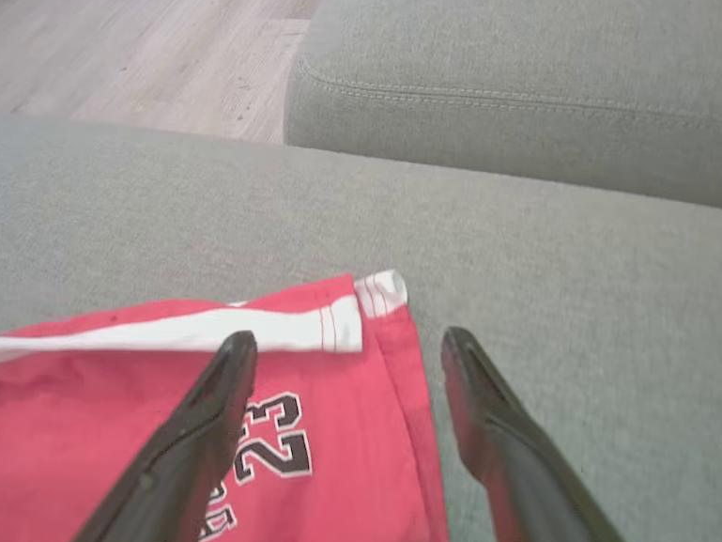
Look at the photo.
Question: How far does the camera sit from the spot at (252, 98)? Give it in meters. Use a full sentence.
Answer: The camera sees the spot at (252, 98) at a depth of 0.941 meters.

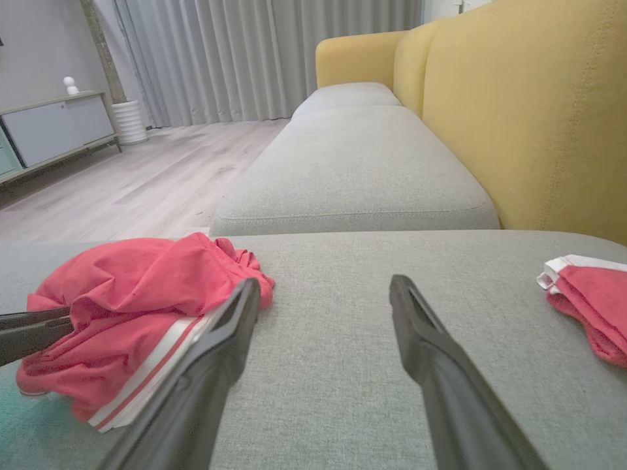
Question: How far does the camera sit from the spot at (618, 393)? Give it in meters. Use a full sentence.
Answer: The camera sees the spot at (618, 393) at a depth of 0.202 meters.

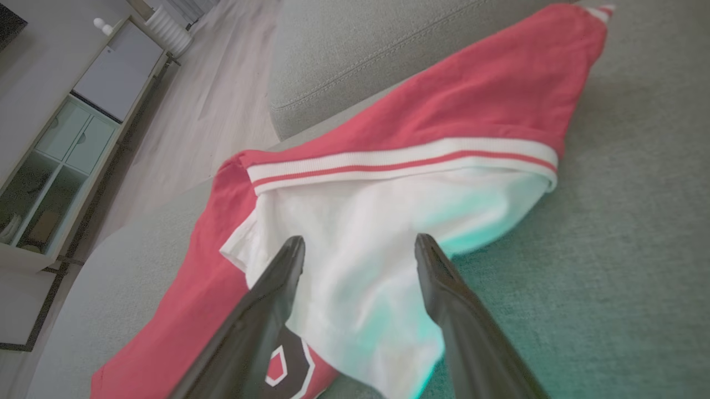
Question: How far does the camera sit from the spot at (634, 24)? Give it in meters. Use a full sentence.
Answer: The camera sees the spot at (634, 24) at a depth of 0.152 meters.

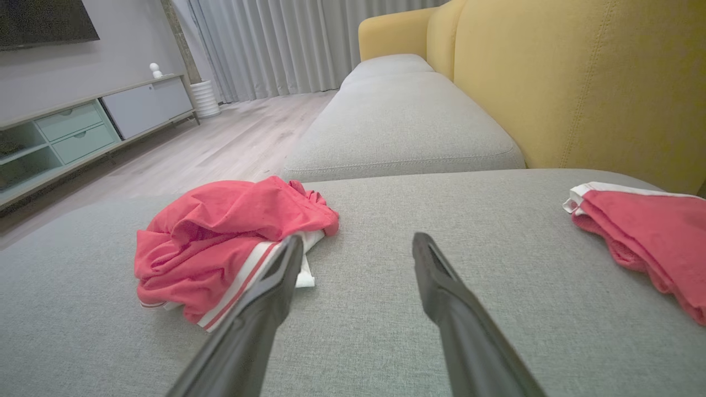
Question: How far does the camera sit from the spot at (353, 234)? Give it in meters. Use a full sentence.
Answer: The camera sees the spot at (353, 234) at a depth of 0.325 meters.

